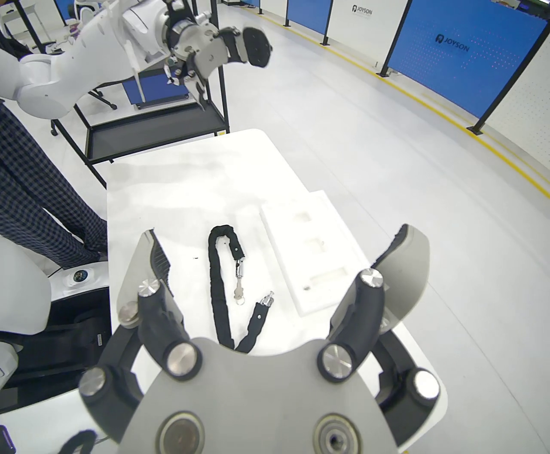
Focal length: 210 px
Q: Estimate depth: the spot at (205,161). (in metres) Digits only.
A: 0.740
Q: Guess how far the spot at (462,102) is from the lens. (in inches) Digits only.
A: 78.0
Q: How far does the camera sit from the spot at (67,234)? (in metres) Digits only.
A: 0.870
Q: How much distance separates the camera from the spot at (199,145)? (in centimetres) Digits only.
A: 79.6
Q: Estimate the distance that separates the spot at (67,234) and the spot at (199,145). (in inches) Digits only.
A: 27.4
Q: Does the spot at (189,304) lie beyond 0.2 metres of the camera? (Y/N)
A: Y
